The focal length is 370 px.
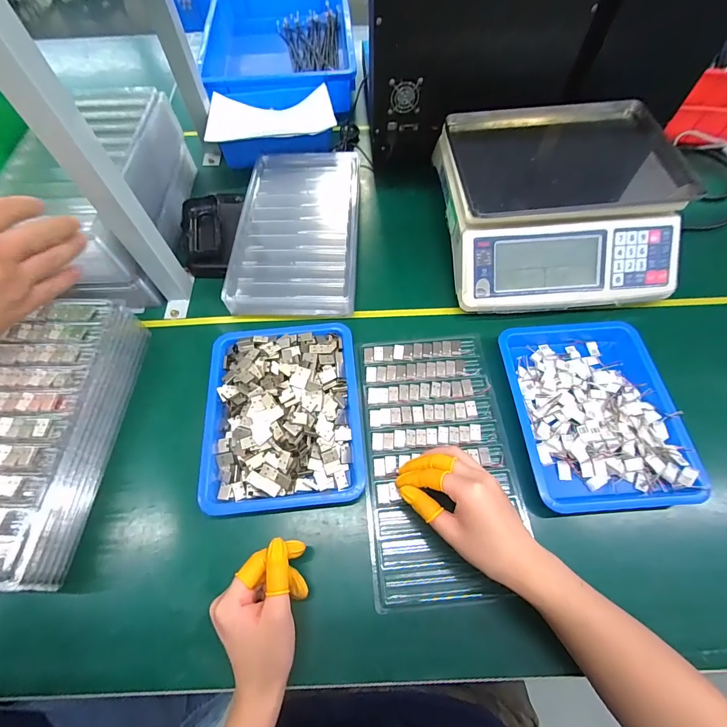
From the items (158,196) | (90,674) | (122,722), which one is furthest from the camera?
(158,196)

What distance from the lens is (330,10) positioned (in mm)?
849

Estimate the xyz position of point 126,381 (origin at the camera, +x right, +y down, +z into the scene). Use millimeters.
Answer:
(-294, 22, 460)

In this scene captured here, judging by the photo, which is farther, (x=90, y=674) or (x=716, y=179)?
(x=716, y=179)

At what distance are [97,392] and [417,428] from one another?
36.6cm

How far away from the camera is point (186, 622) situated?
0.359 metres

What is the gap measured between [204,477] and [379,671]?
0.247m

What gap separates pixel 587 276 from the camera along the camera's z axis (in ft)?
1.559

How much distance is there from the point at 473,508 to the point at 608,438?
19.9 centimetres

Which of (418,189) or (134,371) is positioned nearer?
(134,371)

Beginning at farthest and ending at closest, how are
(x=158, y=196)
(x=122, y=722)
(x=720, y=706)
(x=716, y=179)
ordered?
(x=716, y=179), (x=158, y=196), (x=122, y=722), (x=720, y=706)

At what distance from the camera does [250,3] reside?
88.2 cm

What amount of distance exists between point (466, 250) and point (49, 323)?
506 millimetres

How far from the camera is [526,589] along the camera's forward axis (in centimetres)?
29.9

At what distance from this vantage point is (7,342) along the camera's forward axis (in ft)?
1.367

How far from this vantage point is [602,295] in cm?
48.0

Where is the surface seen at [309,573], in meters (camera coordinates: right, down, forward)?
(-0.054, 0.211, 0.373)

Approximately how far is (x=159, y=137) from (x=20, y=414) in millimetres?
408

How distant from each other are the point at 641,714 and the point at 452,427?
0.268 metres

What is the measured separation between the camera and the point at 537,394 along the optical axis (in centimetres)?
43.6

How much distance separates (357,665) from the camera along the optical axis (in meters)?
0.333

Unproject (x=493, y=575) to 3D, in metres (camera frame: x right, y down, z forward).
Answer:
(0.108, 0.176, 0.307)

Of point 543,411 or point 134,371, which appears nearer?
point 543,411
